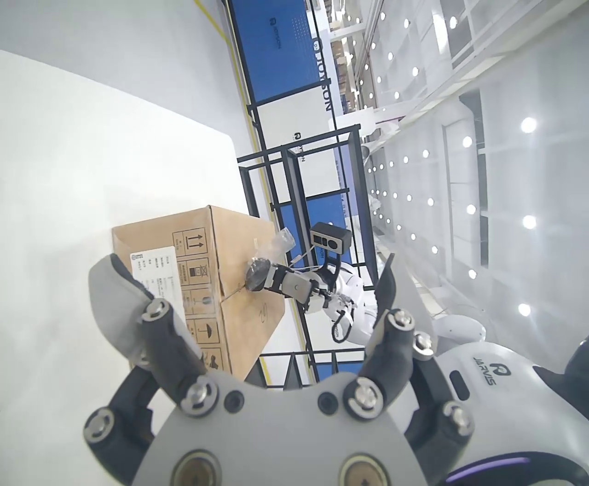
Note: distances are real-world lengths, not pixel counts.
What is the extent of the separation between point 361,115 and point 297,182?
4.504 metres

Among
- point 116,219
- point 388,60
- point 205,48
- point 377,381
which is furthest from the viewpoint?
point 388,60

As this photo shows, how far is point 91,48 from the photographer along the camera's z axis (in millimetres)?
885

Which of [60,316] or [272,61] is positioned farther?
[272,61]

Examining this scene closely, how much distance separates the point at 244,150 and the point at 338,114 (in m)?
1.398

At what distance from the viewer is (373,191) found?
6114 mm

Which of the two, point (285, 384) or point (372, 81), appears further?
point (372, 81)

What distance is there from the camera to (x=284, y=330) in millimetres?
2930

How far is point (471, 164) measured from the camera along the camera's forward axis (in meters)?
4.143

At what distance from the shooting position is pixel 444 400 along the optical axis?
0.218 feet

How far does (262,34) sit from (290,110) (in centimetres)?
97.5

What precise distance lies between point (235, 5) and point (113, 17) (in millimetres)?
2490

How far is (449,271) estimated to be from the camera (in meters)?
4.720

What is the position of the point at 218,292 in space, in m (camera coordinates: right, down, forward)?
(-0.077, 0.056, 0.271)

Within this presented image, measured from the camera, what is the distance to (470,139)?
4100 millimetres

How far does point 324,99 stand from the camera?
9.041ft

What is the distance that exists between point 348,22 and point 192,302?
6.049m

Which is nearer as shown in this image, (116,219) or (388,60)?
(116,219)

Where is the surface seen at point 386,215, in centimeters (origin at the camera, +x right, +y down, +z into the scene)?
(294.4, -89.6, 611.6)

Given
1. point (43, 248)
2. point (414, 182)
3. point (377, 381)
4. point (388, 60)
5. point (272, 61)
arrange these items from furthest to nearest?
point (414, 182) → point (388, 60) → point (272, 61) → point (43, 248) → point (377, 381)

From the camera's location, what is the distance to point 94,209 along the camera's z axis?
282 mm

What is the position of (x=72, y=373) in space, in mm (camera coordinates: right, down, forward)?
(-233, 141, 227)

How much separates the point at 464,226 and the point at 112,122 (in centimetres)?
574.6
